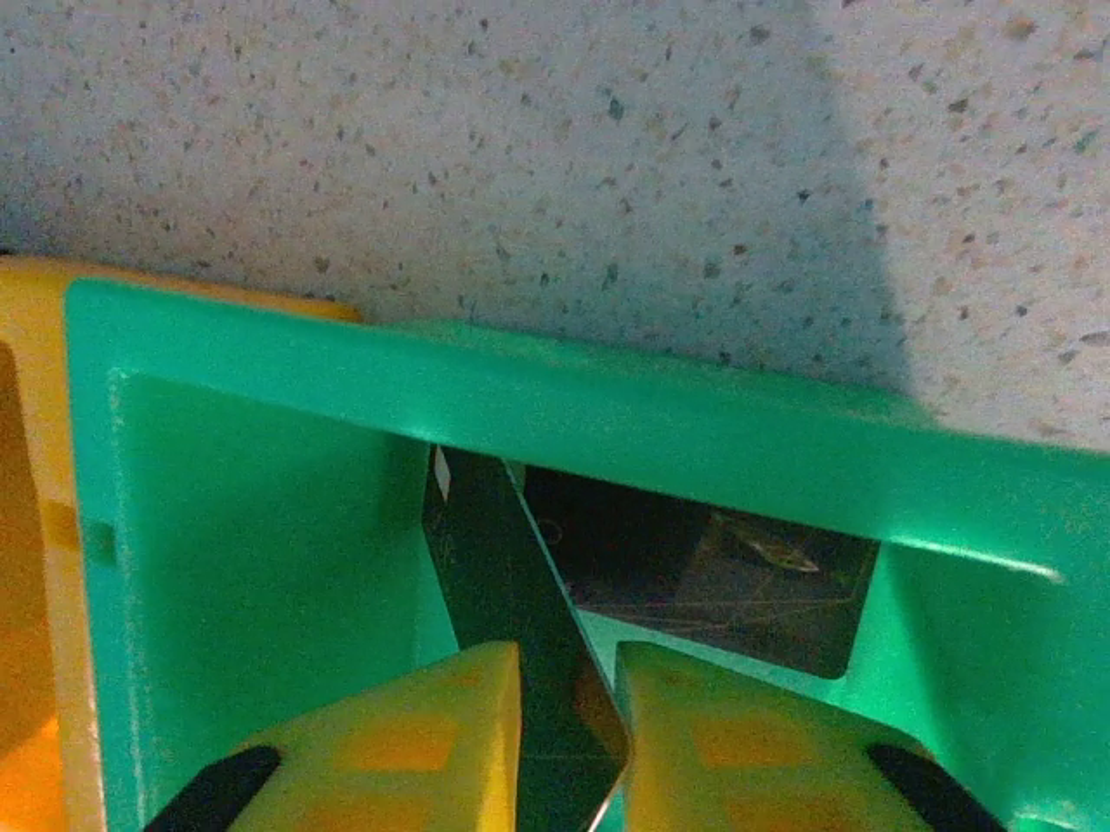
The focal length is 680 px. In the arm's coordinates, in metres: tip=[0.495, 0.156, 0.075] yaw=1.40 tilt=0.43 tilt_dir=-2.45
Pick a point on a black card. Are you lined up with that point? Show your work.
Black card: pixel (495, 574)
Going straight down, the gripper lands at: (579, 655)
Error right in the image ≈ -0.022 m
Error up in the image ≈ 0.001 m
Image right, in the arm's axes = (cos(yaw), sin(yaw)) = (cos(1.40), sin(1.40)) = (0.170, 0.985)
Image up, in the arm's axes = (-sin(yaw), cos(yaw)) = (-0.985, 0.170)
Move = error right × image right + error up × image up = -0.022 × (0.170, 0.985) + 0.001 × (-0.985, 0.170) = (-0.005, -0.021) m
New position = tip + move = (0.495, 0.156) + (-0.005, -0.021) = (0.490, 0.135) m
Distance to move = √((-0.005)² + (-0.021)²) = 0.022 m
Lined up (within 0.02 m)? 0.022 ≥ 0.02, so no
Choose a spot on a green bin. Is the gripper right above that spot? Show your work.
Green bin: pixel (522, 383)
Going straight down, the gripper lands at: (579, 655)
Error right in the image ≈ 0.003 m
Error up in the image ≈ 0.043 m
Image right, in the arm's axes = (cos(yaw), sin(yaw)) = (cos(1.40), sin(1.40)) = (0.170, 0.985)
Image up, in the arm's axes = (-sin(yaw), cos(yaw)) = (-0.985, 0.170)
Move = error right × image right + error up × image up = 0.003 × (0.170, 0.985) + 0.043 × (-0.985, 0.170) = (-0.042, 0.010) m
New position = tip + move = (0.495, 0.156) + (-0.042, 0.010) = (0.453, 0.166) m
Distance to move = √((-0.042)² + 0.010²) = 0.043 m
Lined up (within 0.02 m)? 0.043 ≥ 0.02, so no
